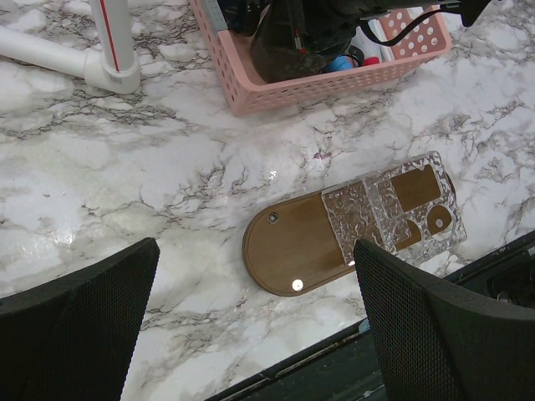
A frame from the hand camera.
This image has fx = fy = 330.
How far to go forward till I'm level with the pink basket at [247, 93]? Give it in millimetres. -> 200mm
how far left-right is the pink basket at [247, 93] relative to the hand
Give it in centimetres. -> 1.4cm to the left
